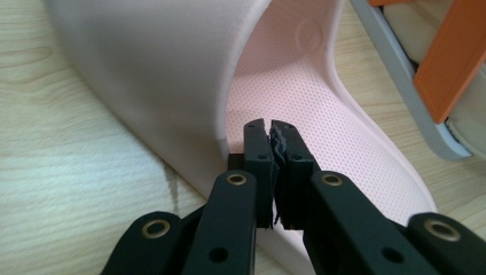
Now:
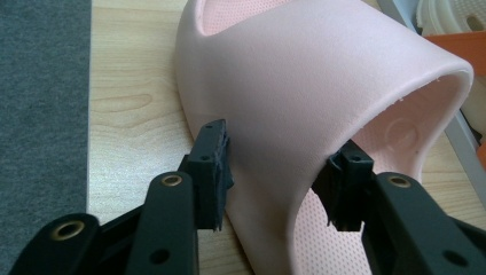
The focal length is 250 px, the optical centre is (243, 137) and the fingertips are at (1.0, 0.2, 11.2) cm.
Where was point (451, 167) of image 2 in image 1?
[389, 99]
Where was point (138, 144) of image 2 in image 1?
[38, 99]
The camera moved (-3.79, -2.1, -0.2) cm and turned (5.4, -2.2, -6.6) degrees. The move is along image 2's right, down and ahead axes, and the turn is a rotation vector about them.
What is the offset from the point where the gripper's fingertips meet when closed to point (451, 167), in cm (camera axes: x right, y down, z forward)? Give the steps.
Match in image 1: (389, 99)
Lens distortion: small
Corrected for the turn = (389, 99) rotated by (-5.4, 2.2, 6.6) degrees = (403, 140)
Parallax in x = 403 - 451 = -48 px
Pixels from centre = 403 - 243 = 160 px
Depth = (focal length × move right - pixels from centre × move ahead) / parallax = (250 × (-3.79) - 160 × (-0.2)) / (-48) = (-947.5 - (-32)) / (-48) = -915.5 / (-48) = 19.1 cm
Right of the camera ≈ 16.1 cm
Down from the camera ≈ 2.3 cm
Offset = (right, down, depth) - fingertips = (16.1, 2.3, 19.1) - (1.0, 0.2, 11.2) = (15.1, 2.1, 7.9) cm
Would the fingertips close on that exact spot? no
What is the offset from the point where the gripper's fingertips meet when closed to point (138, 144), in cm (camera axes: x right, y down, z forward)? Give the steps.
Match in image 1: (38, 99)
Lens distortion: small
Corrected for the turn = (38, 99) rotated by (-5.4, 2.2, 6.6) degrees = (60, 102)
Parallax in x = 60 - 138 = -78 px
Pixels from centre = 60 - 243 = -183 px
Depth = (focal length × move right - pixels from centre × move ahead) / parallax = (250 × (-3.79) - (-183) × (-0.2)) / (-78) = (-947.5 - 36.6) / (-78) = -984.1 / (-78) = 12.6 cm
Right of the camera = (x - centre x) × depth / focal length = (138 - 243) × 12.6 / 250 = -5.3 cm
Down from the camera = (y - centre y) × depth / focal length = (144 - 137) × 12.6 / 250 = 0.4 cm
Offset = (right, down, depth) - fingertips = (-5.3, 0.4, 12.6) - (1.0, 0.2, 11.2) = (-6.3, 0.2, 1.4) cm
Would the fingertips close on that exact spot? no
